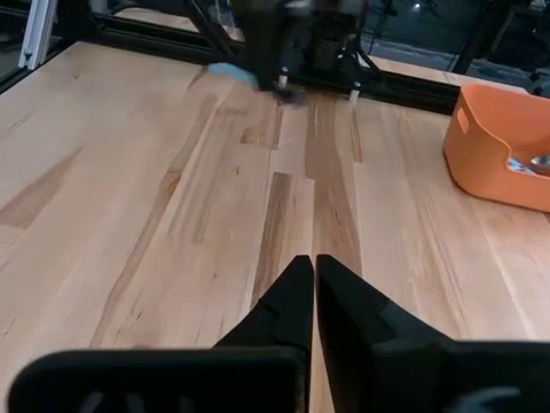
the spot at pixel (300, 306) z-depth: 2.8 inches
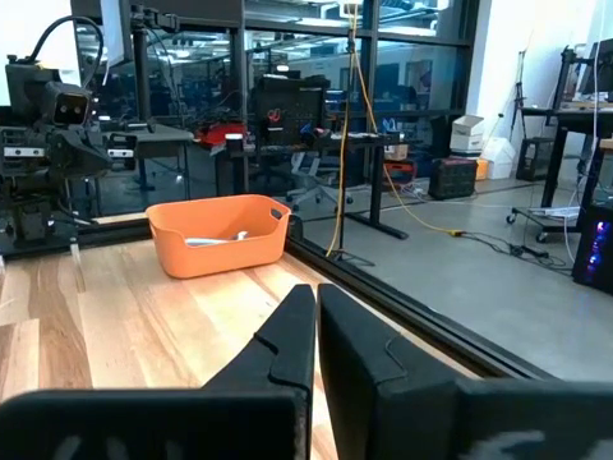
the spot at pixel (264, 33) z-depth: 150.2 inches
